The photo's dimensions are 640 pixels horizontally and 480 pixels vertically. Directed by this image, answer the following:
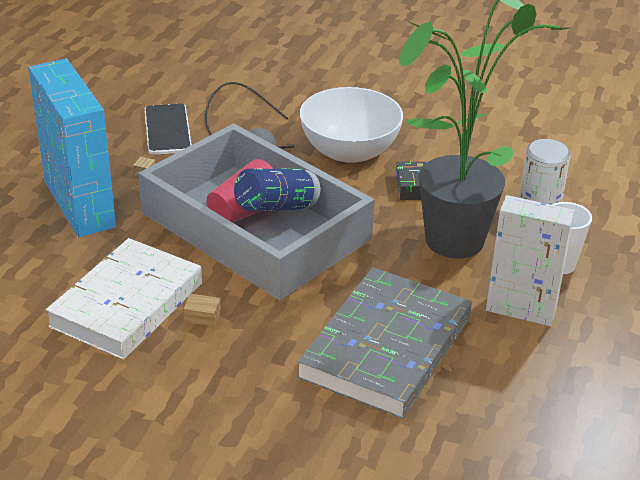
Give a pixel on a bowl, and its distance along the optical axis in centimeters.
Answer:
(351, 123), 202.5 centimeters

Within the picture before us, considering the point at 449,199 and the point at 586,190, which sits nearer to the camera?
the point at 449,199

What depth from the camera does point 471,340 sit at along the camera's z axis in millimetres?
1617

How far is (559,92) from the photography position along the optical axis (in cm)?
215.7

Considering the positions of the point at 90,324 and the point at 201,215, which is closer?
the point at 90,324

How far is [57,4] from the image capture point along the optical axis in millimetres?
2393

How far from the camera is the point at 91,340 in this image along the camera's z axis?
1.589 metres

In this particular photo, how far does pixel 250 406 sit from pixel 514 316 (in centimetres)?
40.4

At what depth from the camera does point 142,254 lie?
170.1 cm

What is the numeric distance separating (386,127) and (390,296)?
17.46 inches

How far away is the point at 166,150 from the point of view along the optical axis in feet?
6.436

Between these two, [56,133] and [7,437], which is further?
[56,133]

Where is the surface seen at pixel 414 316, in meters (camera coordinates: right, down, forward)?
(0.129, 0.104, 1.609)

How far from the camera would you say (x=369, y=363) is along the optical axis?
1.534m

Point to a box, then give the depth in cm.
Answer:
(529,259), 159.0 cm

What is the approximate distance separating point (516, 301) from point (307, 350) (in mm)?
308

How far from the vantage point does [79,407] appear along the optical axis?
1.501 meters

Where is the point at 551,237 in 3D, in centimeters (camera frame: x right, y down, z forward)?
(30.5, -0.3, 155.7)

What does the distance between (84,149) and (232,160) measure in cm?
30.1
